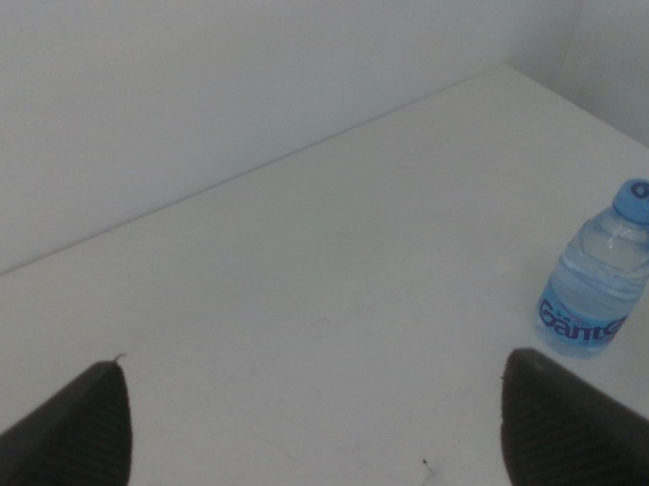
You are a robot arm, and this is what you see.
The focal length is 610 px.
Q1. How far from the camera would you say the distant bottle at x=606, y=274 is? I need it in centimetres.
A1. The range from the camera to the distant bottle at x=606, y=274 is 44.7 cm.

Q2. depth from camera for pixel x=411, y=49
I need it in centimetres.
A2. The camera is separated from pixel x=411, y=49 by 73.7 cm.

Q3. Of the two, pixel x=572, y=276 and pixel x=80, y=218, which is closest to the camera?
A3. For pixel x=572, y=276 versus pixel x=80, y=218, closer to the camera is pixel x=572, y=276.

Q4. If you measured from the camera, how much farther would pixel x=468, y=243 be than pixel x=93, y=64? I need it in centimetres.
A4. Along the optical axis, pixel x=468, y=243 is offset behind pixel x=93, y=64 by 11.9 cm.

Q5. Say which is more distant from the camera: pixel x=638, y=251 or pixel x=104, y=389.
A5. In this photo, of pixel x=638, y=251 and pixel x=104, y=389, the more distant one is pixel x=638, y=251.

